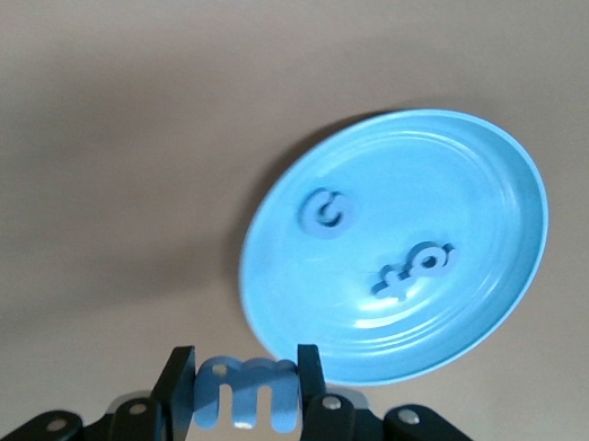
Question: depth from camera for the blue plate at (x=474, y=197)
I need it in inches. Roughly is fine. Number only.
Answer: 11

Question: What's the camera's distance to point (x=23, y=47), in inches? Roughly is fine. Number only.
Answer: 8

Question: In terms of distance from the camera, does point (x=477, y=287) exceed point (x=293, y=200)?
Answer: Yes.

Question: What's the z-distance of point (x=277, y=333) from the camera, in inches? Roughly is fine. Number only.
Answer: 11

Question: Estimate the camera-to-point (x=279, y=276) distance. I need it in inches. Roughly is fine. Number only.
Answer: 11

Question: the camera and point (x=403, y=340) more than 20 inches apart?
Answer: No.

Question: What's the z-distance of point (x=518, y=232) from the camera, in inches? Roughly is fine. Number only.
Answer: 12

